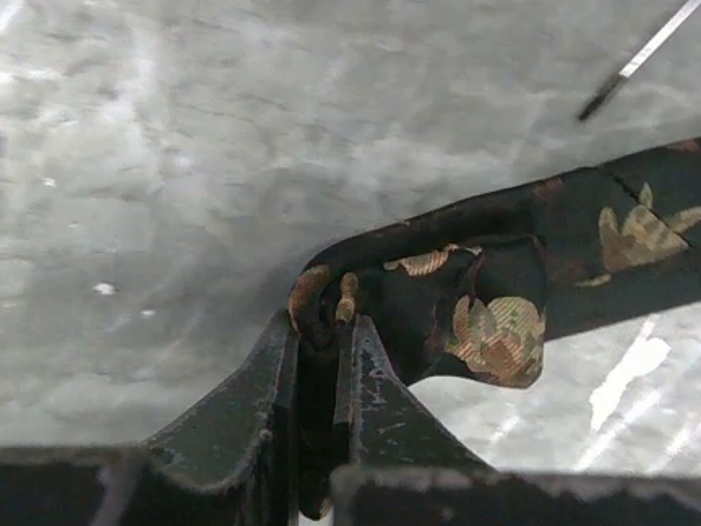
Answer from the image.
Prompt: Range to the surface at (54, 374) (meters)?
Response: It's roughly 0.16 m from the lens.

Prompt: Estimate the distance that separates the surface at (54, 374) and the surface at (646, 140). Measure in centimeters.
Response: They're about 15 cm apart.

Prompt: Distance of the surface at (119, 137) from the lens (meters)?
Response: It's 0.14 m away.

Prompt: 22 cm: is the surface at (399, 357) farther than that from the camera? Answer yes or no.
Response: No

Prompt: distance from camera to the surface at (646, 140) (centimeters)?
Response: The surface at (646, 140) sits about 18 cm away.

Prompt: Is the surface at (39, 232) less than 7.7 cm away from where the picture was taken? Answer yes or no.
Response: No

